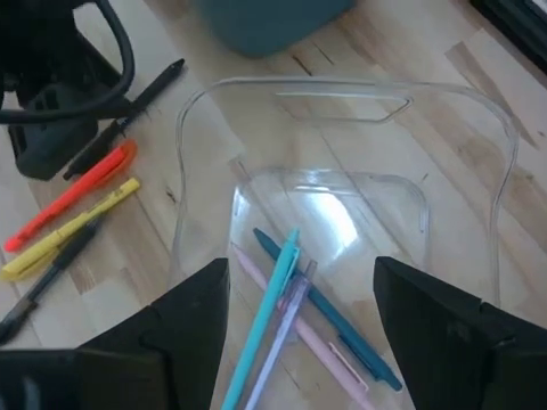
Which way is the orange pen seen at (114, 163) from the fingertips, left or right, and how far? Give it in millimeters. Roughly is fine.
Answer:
138 mm to the left
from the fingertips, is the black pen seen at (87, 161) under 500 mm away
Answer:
yes
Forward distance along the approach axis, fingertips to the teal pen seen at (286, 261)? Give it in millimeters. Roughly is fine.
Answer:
approx. 128 mm
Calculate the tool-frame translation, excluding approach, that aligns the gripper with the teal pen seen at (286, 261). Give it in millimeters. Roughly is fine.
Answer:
3 mm to the right, 67 mm down
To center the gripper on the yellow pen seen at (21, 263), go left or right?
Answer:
left
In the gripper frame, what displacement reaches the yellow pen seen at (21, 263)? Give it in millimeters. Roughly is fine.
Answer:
206 mm to the left, 89 mm down, 161 mm forward
